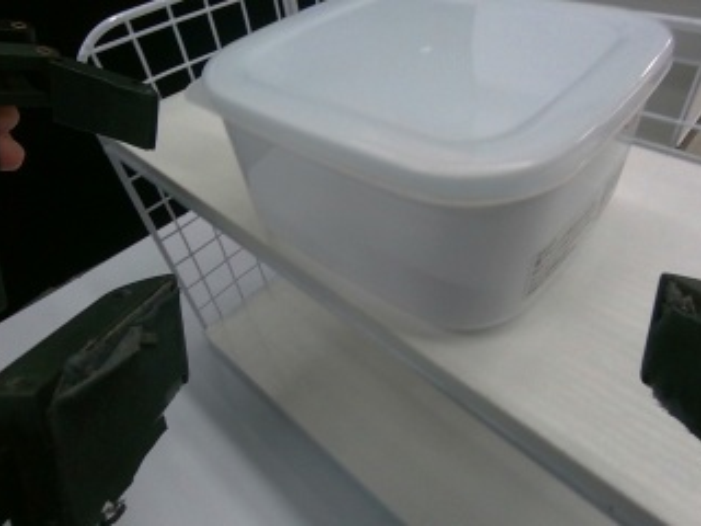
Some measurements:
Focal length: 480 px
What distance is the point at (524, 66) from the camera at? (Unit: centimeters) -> 14.3 centimeters from the camera.
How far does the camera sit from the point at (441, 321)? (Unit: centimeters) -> Roughly 14.6 centimeters from the viewpoint.
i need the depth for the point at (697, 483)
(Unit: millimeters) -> I'd estimate 108 millimeters.
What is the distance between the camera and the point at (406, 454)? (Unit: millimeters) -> Roughly 310 millimeters.
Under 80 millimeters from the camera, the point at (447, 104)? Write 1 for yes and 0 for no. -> 0
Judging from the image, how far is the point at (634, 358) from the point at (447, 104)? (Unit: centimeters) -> Looks like 9.1 centimeters.
